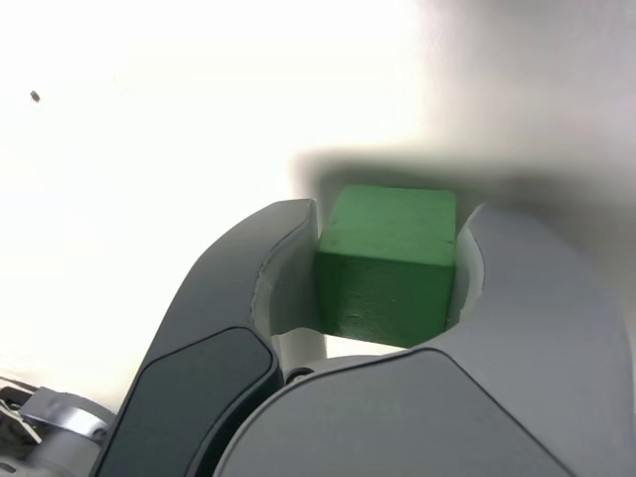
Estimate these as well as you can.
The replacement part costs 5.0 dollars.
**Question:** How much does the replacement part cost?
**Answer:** The replacement part costs 5.0 dollars.

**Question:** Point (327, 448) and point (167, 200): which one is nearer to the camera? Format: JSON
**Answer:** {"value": "point (327, 448)"}

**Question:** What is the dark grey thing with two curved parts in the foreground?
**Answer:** It is a robot gripper.

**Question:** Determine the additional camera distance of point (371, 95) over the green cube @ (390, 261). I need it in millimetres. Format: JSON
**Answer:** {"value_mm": 20}

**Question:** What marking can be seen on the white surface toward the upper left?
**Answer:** A small dark speck

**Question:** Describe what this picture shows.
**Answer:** A grey gripper holds a green block between its two fingers above a bright white surface.

